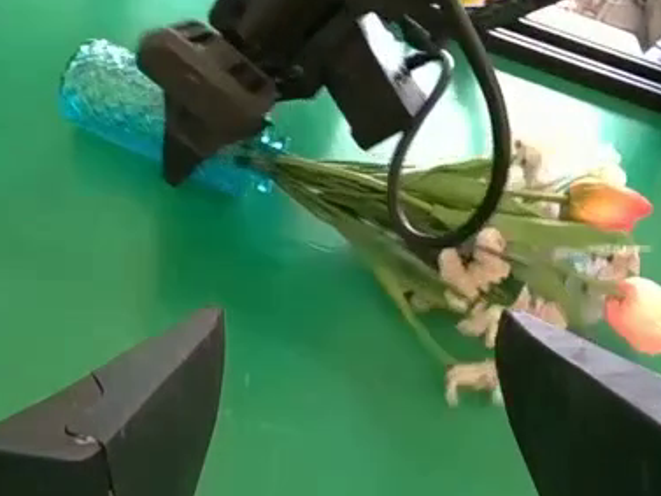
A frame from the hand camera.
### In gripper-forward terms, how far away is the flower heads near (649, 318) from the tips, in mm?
Estimated 172 millimeters.

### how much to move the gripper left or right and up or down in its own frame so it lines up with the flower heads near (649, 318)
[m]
Move 0.179 meters to the right and 0.088 meters down.

